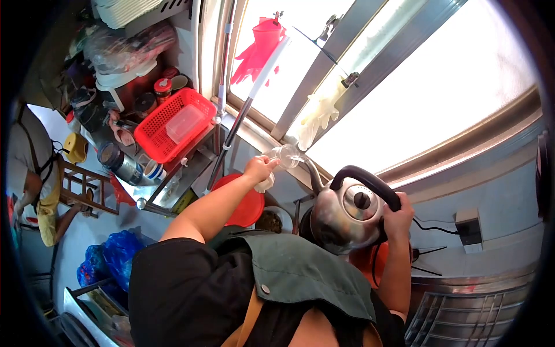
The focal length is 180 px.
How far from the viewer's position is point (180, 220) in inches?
11.74

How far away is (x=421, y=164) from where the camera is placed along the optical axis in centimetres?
39.7

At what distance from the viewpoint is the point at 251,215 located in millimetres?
1023

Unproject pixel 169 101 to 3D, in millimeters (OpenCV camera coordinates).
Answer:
(-388, -265, 496)

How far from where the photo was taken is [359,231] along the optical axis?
0.457 meters

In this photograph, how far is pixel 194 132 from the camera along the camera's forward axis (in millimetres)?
531

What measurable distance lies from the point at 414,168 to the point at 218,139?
75.3 centimetres

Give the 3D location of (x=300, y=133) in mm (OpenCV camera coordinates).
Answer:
(64, -135, 550)

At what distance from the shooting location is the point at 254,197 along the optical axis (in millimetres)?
1089

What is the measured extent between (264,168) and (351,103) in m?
0.284

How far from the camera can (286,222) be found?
4.185ft

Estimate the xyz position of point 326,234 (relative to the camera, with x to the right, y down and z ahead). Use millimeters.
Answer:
(125, 156, 449)

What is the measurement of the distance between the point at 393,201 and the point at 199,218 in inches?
15.79

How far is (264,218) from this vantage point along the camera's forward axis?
123.5 cm

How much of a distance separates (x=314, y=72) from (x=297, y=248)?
1.315ft

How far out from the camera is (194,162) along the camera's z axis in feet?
2.713
